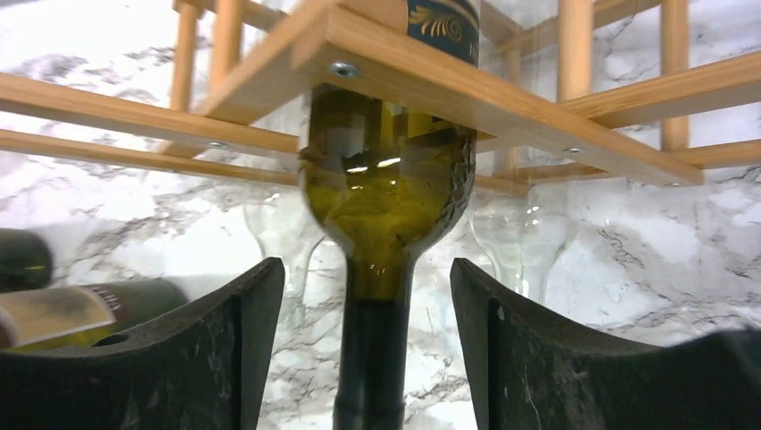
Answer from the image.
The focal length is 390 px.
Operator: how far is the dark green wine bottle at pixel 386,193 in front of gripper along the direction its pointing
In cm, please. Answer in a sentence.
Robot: For the fingertips to be even with the dark green wine bottle at pixel 386,193, the arm must advance 1.5 centimetres.
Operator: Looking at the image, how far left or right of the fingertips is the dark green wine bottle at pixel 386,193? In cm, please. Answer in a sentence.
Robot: Laterally, the dark green wine bottle at pixel 386,193 lies away from the gripper tips by 0.7 centimetres right.
